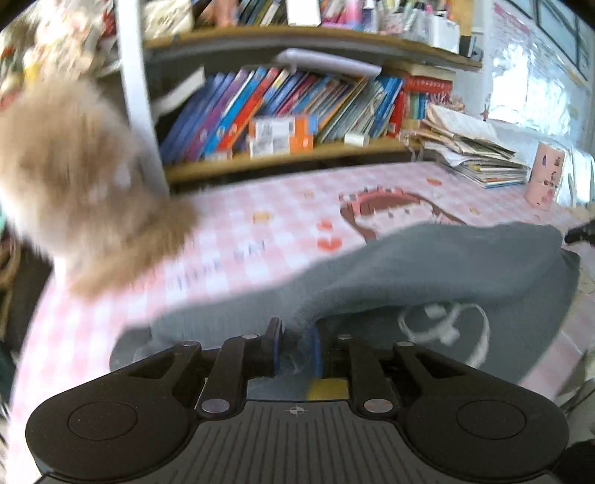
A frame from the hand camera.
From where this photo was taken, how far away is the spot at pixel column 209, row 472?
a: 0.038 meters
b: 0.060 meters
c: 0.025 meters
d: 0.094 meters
a
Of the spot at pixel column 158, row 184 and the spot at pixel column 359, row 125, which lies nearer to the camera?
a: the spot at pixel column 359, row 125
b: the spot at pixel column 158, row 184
b
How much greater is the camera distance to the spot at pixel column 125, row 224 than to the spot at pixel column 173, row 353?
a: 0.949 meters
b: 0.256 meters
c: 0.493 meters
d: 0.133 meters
b
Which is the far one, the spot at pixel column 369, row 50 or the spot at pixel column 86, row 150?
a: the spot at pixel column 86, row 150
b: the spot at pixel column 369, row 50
b
